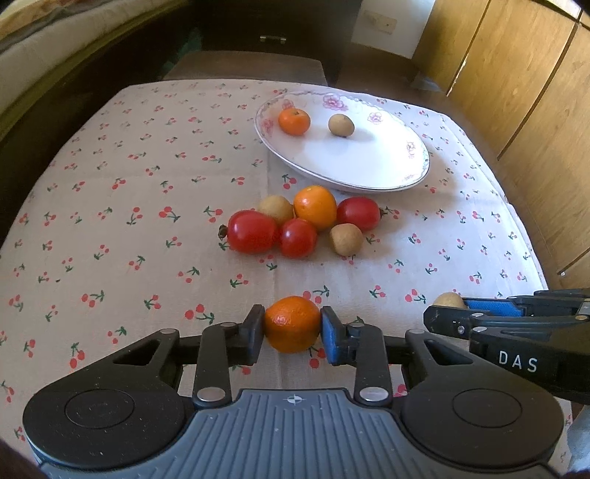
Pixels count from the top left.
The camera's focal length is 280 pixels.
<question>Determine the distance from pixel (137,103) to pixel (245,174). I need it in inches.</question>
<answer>Around 8.9 in</answer>
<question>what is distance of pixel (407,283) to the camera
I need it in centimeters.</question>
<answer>Around 20.6 cm</answer>
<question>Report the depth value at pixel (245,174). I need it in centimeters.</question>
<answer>Around 24.4 cm</answer>
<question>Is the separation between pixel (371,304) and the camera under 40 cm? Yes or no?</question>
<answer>Yes</answer>
